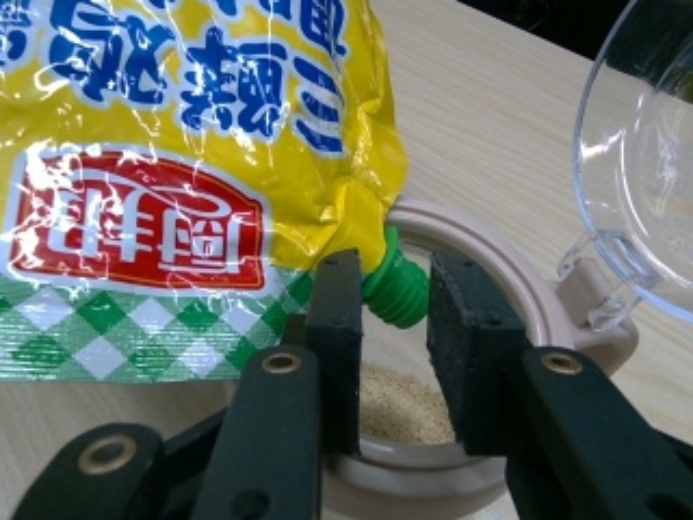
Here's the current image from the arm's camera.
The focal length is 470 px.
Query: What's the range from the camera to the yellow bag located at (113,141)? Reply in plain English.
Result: Roughly 9.8cm from the viewpoint.
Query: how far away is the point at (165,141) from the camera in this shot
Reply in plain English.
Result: The depth is 9.9cm.
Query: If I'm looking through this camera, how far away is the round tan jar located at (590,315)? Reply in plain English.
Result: Close to 11.2cm.
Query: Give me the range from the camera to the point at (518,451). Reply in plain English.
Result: 7.4cm, roughly.
